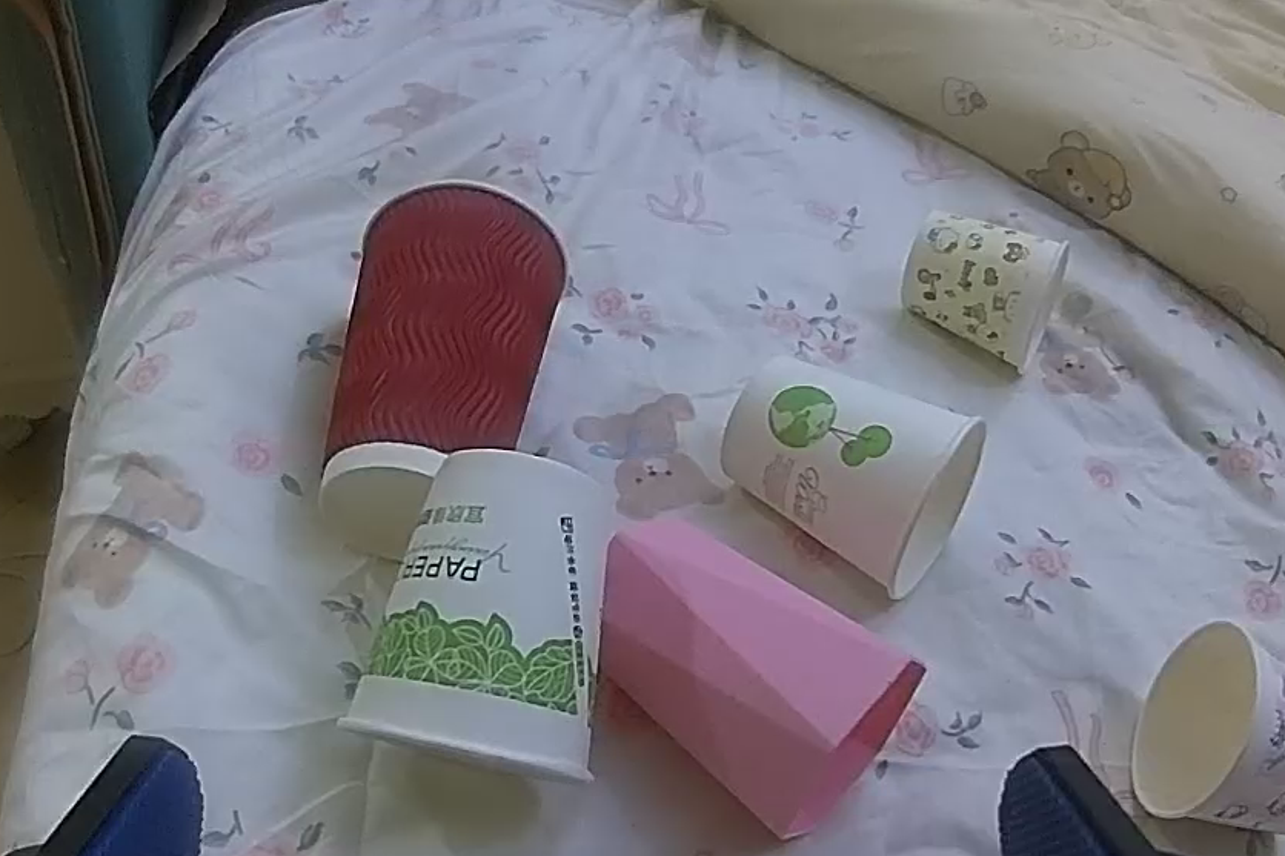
Want the small patterned cup at (986,286) closer to the image centre? Push it from which side, left or right?
Right.

Looking at a transparency of this image from its reverse side, is the small cat-print cup at (1247,732) to the left or right?
Left.

With y growing downward, would a filter keeping objects whose y is smaller than the y of the small cat-print cup at (1247,732) keep the green tree?
Yes.

If you subtract the horizontal image position of the green tree from that of the red ribbed cup at (448,355), measured from the left edge, is the result positive?
No.

Under the convention that brightness falls off with distance from the lens in a depth image, which object shows up more brightly, the small patterned cup at (986,286) or the pink faceted cup at (747,678)?
The pink faceted cup.

Pulling a string tight with the red ribbed cup at (448,355) as the anchor and the pink faceted cup at (747,678) as the far end, which way does it stretch in the image, right or left?
Right.

